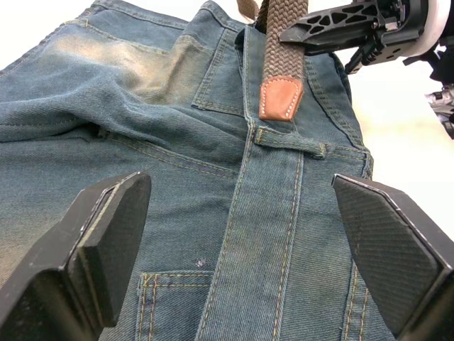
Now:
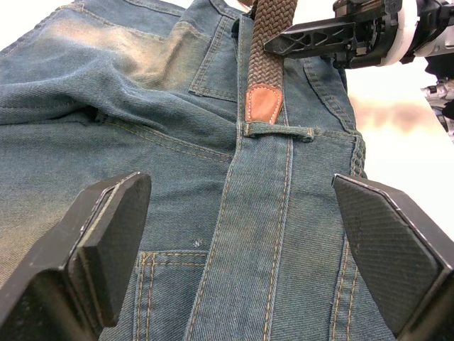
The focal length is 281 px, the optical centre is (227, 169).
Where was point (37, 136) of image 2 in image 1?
[39, 153]
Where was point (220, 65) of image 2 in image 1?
[223, 77]
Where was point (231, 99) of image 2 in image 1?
[234, 112]
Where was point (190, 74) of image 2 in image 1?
[193, 87]
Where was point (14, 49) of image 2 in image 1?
[19, 65]
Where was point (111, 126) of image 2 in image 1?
[114, 142]
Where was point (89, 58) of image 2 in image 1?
[91, 74]
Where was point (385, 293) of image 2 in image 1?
on the gripper
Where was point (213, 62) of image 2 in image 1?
[216, 75]
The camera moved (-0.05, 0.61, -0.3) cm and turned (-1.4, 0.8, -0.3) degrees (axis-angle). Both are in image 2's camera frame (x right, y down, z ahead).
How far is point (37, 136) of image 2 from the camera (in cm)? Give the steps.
Match in image 1: (39, 153)
Lens distortion: small
Without the rotation = (39, 153) rotated by (1.4, -0.8, 0.3) degrees = (33, 145)
Parallax in y = 145 − 136 = 9 px, too small to triangulate
Depth ≈ 18.3 cm
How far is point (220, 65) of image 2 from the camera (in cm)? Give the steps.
Match in image 1: (223, 77)
Lens distortion: small
Without the rotation = (223, 77) rotated by (1.4, -0.8, 0.3) degrees = (220, 69)
Parallax in y = 69 − 65 = 4 px, too small to triangulate
Depth ≈ 26.6 cm
